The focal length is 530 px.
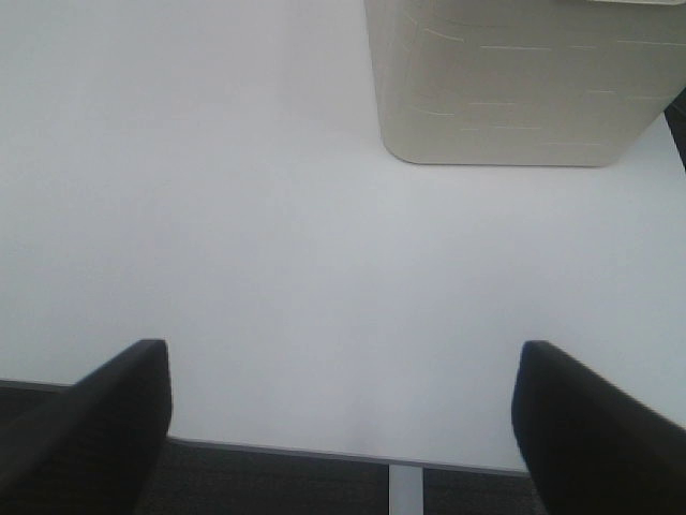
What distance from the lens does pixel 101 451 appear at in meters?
0.09

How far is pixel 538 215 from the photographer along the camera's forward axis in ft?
1.45

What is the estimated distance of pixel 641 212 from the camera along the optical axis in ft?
1.48

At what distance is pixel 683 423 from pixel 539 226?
0.547 ft

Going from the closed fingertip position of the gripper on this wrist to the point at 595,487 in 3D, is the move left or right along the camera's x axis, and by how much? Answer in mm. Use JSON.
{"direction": "right", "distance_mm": 41}

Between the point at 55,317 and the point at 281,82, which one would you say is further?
the point at 281,82

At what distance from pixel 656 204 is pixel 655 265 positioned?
0.06 meters

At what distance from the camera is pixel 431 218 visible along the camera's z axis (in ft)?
1.42

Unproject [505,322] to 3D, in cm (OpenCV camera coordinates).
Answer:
(11.7, 6.0, 38.8)

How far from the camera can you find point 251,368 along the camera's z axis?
1.171 feet

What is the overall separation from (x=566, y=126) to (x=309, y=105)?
0.22 meters

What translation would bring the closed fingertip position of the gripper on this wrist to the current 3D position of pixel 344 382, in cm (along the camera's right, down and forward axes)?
(0.1, 6.4, 23.5)

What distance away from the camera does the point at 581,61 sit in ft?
1.16

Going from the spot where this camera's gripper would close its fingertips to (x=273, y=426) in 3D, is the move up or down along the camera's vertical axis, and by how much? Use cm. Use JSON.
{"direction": "down", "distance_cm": 8.6}

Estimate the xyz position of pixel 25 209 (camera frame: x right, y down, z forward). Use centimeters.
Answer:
(-24.2, -2.2, 41.2)

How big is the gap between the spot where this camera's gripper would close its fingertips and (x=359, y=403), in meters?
0.24

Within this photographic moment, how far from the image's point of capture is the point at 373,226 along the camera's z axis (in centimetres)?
42.6

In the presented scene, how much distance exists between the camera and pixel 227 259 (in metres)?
0.40

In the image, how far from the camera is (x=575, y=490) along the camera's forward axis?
95 mm

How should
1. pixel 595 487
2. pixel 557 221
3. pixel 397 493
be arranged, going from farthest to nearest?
pixel 557 221
pixel 397 493
pixel 595 487

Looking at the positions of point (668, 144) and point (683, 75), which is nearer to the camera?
point (683, 75)

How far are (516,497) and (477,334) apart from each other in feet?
0.34

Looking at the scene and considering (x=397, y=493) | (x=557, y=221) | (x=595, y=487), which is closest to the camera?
(x=595, y=487)

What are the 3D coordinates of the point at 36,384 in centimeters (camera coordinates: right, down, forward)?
(-19.4, 9.2, 34.3)

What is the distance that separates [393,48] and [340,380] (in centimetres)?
22.8

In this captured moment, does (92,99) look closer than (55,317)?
No

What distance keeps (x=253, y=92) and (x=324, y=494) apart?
343mm
